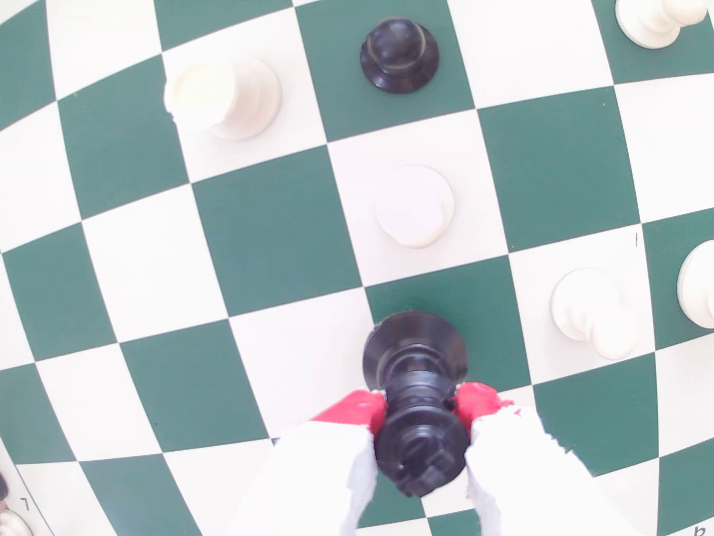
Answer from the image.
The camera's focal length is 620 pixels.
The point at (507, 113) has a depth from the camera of 0.142 m.
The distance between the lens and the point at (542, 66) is 0.138 m.
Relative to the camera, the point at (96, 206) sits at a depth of 0.156 m.
